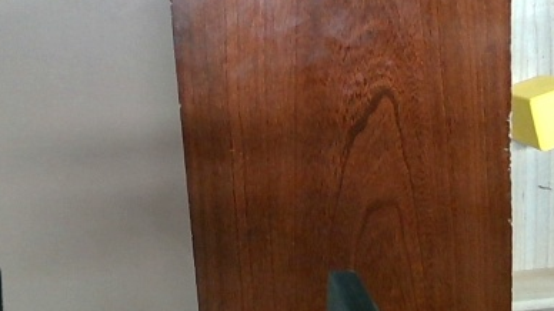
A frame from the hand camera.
Input: Is the block at (553,117) to your left, gripper-wise?
(A) No
(B) Yes
Output: (A)
Input: What's the forward offset of the block at (553,117) from the fingertips along the tool axis?
(A) 0.676 m
(B) 0.309 m
Output: (B)
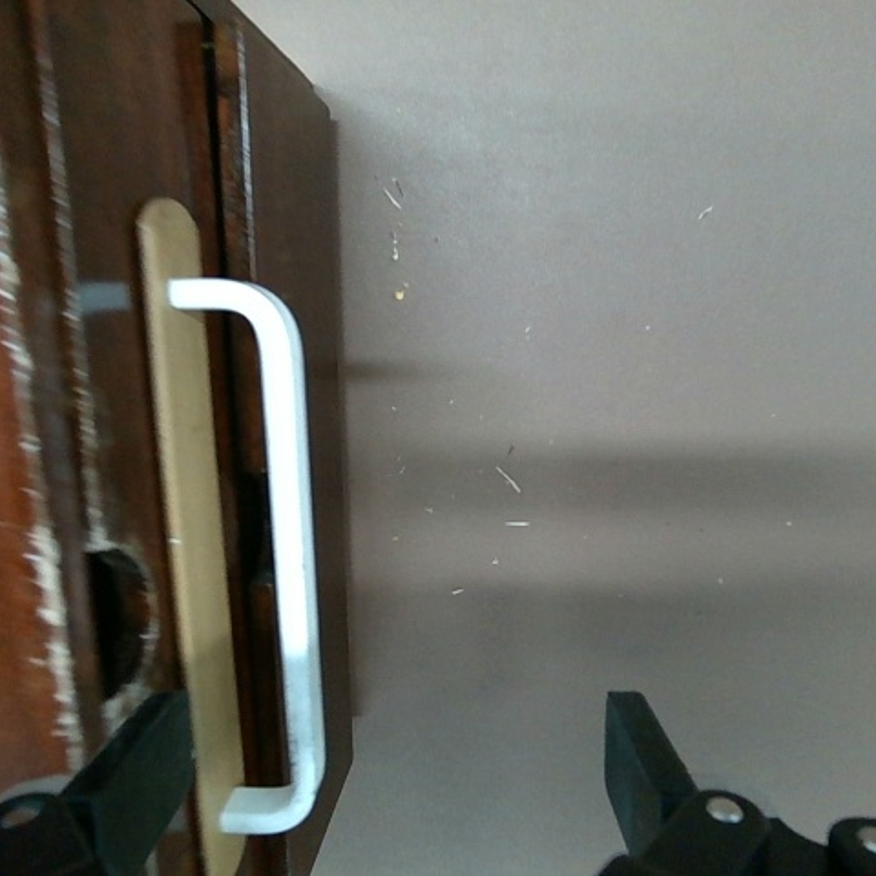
Input: Is the white handle to your left, gripper-wise?
(A) No
(B) Yes
Output: (B)
Input: What's the forward offset of the white handle from the fingertips along the tool axis?
(A) 0.159 m
(B) 0.045 m
(C) 0.085 m
Output: (B)
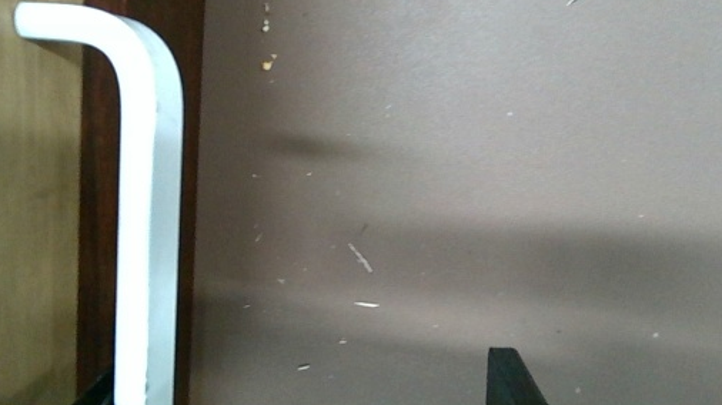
Input: Is the white handle to your left, gripper-wise?
(A) Yes
(B) No
Output: (A)
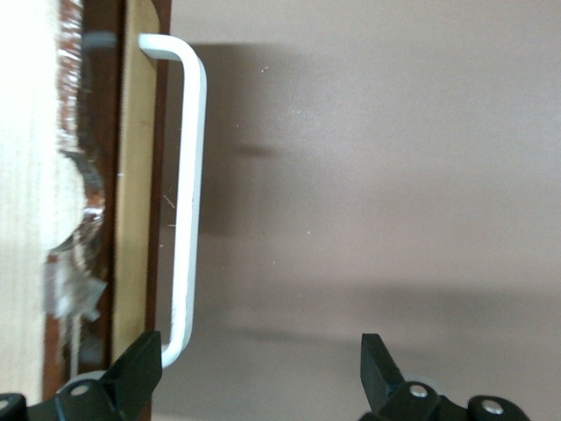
Input: Is the white handle to your left, gripper-wise?
(A) No
(B) Yes
Output: (B)
